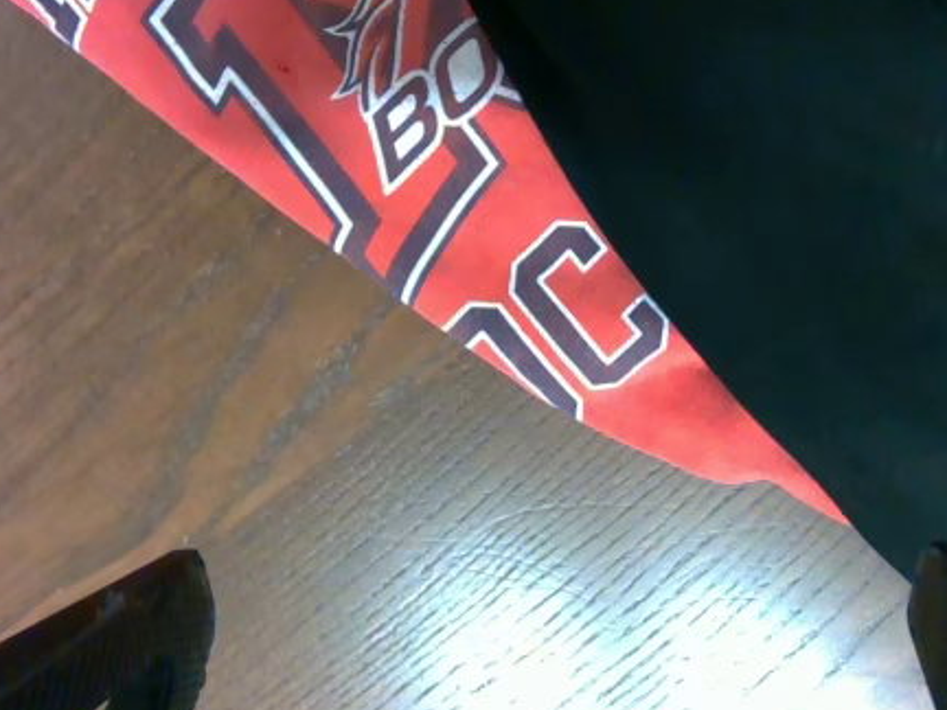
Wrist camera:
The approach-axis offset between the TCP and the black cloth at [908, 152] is 5.1 inches.
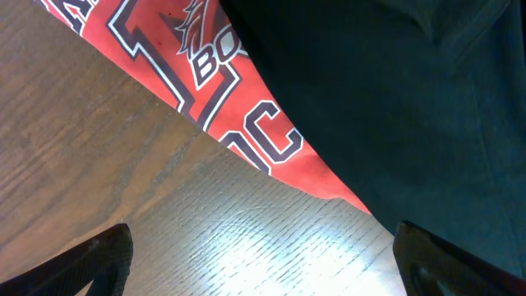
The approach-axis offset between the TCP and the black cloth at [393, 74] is 5.2 inches.
